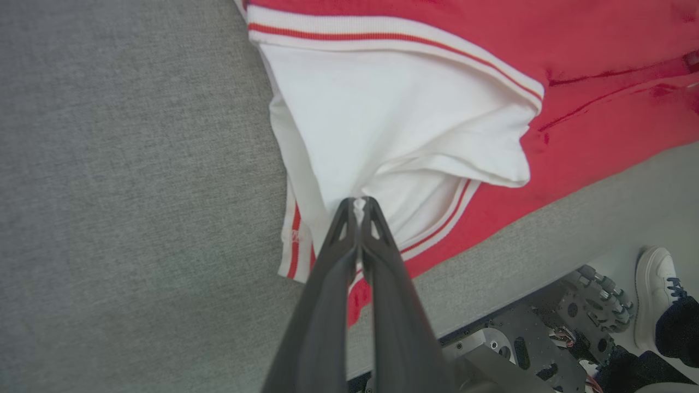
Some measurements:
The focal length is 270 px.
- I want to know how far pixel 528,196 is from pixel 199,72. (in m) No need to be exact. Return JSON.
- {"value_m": 0.20}
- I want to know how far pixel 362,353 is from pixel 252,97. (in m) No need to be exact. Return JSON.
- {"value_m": 0.16}
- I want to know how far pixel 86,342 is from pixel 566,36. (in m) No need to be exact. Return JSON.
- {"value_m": 0.33}
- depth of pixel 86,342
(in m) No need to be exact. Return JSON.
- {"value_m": 0.12}
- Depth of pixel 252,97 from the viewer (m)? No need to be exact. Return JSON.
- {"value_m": 0.14}
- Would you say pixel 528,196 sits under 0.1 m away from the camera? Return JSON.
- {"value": false}
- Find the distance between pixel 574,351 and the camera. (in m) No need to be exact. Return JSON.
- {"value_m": 0.46}
